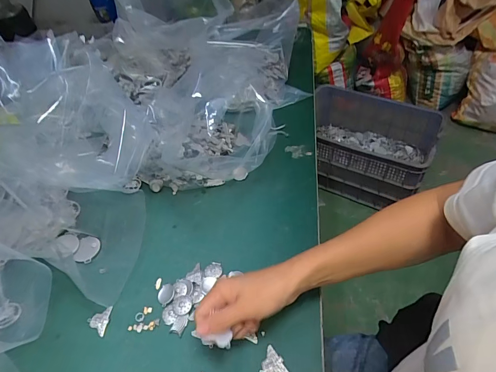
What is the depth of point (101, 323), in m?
0.42
